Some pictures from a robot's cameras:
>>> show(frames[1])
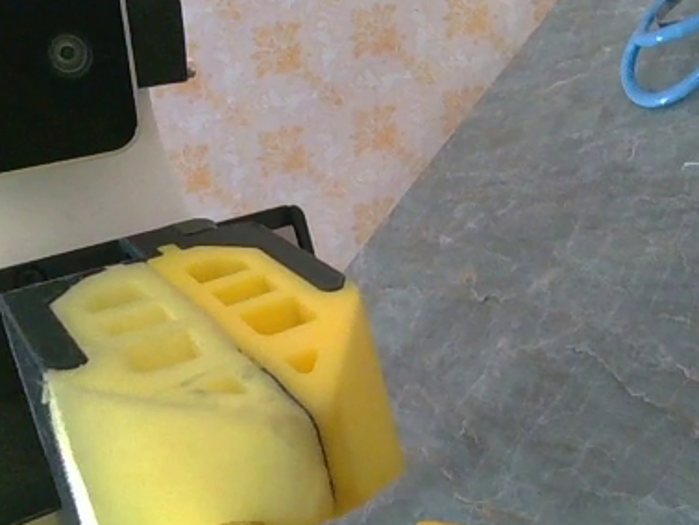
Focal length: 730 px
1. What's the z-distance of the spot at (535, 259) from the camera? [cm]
Close to 46.8 centimeters.
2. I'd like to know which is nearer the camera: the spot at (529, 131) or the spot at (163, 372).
Should be the spot at (163, 372).
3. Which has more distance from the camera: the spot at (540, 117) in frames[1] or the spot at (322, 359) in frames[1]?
It would be the spot at (540, 117) in frames[1].
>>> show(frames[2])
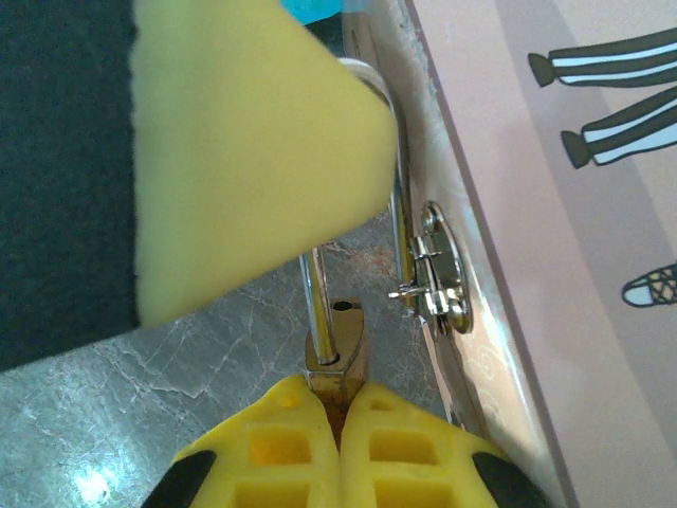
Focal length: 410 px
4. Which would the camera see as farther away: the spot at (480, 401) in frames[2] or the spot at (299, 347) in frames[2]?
That's the spot at (299, 347) in frames[2].
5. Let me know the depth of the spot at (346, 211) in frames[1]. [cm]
Its depth is about 74.1 centimeters.
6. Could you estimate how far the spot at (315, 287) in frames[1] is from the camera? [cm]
The spot at (315, 287) in frames[1] sits about 12.1 centimeters away.
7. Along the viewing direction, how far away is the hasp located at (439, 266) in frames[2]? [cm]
The depth is 7.3 centimeters.
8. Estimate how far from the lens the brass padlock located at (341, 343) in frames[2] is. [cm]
Maybe 8.9 centimeters.
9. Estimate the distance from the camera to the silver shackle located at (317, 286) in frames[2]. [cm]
Approximately 8.1 centimeters.
